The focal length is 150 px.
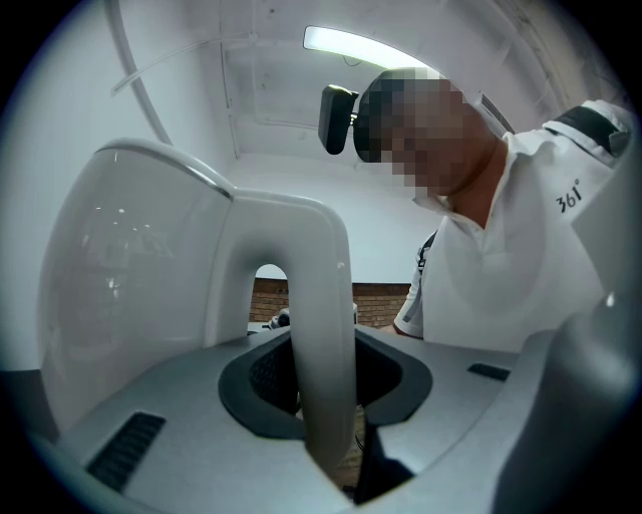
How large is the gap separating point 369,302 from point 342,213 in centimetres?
101.1

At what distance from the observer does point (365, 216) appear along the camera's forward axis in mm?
1689

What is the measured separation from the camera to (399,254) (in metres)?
1.644

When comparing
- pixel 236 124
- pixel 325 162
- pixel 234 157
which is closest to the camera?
pixel 236 124

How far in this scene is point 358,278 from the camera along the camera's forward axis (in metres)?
1.482

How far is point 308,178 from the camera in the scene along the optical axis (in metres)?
1.688

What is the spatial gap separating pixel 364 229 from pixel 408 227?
664 millimetres

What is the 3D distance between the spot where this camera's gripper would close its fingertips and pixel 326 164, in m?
2.097

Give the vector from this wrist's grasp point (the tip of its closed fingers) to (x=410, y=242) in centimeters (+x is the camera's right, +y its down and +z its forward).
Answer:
(111.6, -19.0, 160.9)

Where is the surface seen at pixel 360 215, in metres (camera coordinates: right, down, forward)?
(0.463, -0.439, 1.681)

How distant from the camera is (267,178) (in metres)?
1.581

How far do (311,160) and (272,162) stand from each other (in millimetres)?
500

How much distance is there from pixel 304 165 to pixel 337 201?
650 millimetres

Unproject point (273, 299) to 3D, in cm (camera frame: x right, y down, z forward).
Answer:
(-45.5, 44.8, 139.5)

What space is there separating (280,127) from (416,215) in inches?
81.07

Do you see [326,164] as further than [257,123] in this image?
Yes

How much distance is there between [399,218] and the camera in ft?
5.867

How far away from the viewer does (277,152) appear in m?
1.681

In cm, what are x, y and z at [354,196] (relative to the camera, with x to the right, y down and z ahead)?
(41.4, -69.3, 174.2)

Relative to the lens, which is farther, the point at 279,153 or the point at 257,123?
the point at 279,153

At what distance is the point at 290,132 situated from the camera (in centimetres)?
145.0

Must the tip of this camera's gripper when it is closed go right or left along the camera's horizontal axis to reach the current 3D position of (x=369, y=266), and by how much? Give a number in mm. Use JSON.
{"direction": "right", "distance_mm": 508}

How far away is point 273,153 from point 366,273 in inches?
72.85

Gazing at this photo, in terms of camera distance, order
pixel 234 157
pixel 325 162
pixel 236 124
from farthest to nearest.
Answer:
pixel 325 162, pixel 234 157, pixel 236 124

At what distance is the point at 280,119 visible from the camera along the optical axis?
1.327 m
